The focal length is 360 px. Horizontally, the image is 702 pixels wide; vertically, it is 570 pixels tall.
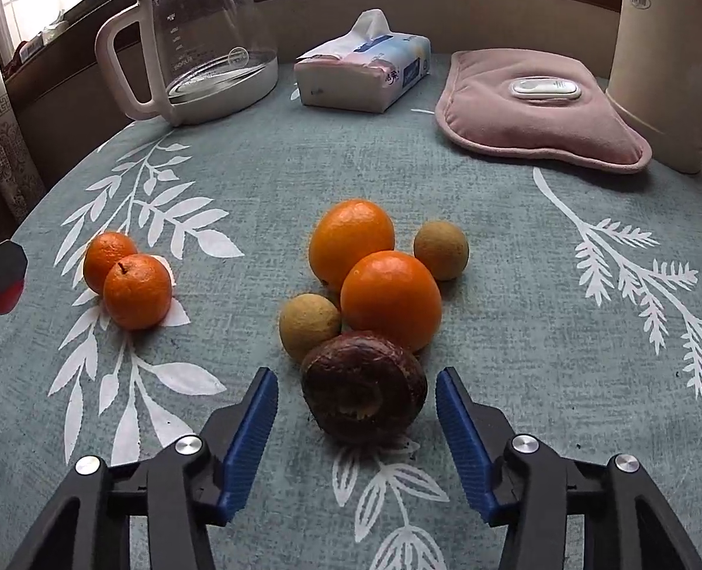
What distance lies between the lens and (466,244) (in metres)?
0.156

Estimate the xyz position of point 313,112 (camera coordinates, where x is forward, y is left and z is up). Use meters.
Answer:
(0.301, 0.034, 0.158)

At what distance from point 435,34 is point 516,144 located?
1.067 ft

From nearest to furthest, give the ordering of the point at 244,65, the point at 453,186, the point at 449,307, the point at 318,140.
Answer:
the point at 449,307, the point at 453,186, the point at 318,140, the point at 244,65

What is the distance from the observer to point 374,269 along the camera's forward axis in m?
0.129

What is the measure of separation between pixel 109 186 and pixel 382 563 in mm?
347

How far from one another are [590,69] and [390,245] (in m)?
0.506

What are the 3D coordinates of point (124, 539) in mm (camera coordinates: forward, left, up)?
(55, 53, -59)

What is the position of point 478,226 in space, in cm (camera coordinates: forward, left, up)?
(18.4, -6.9, 3.2)

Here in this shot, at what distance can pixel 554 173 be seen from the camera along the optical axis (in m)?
0.202

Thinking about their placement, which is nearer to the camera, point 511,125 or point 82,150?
point 511,125

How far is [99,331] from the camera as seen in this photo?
0.171 m

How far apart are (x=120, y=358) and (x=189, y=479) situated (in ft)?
0.420

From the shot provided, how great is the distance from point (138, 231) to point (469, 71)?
319mm

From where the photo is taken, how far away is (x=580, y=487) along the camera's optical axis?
0.198 feet

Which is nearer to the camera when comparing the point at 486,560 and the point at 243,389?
the point at 486,560

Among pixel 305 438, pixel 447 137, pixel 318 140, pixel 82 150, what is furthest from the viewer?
pixel 82 150

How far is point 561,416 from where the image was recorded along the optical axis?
0.377ft

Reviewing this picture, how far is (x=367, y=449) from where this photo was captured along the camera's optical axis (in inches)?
4.80

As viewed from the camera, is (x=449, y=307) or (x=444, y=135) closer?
(x=449, y=307)

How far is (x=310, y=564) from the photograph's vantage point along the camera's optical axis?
9.5 cm

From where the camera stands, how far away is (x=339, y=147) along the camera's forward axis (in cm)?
24.6

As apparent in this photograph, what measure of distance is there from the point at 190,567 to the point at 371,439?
81 mm
